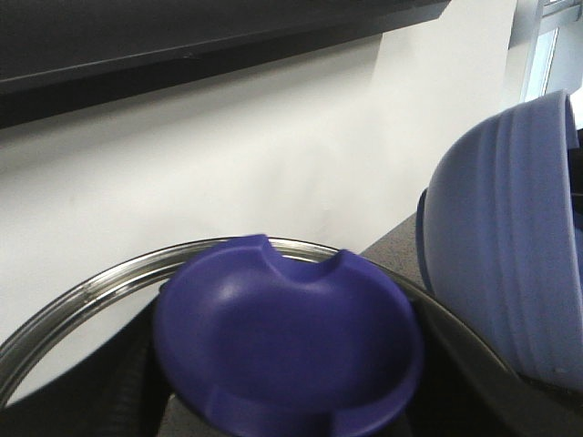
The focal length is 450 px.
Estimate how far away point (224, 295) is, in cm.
9.8
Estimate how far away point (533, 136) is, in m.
0.194
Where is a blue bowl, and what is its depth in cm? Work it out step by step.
Position in the image: (498, 237)
Endpoints: (500, 115), (500, 353)
Span in pixels = 353 - 115 = 238 px
Real span ≈ 11.0 cm
Depth = focal length × real span / span in pixels = 450 × 11.0 / 238 = 20.8 cm
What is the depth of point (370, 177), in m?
0.574
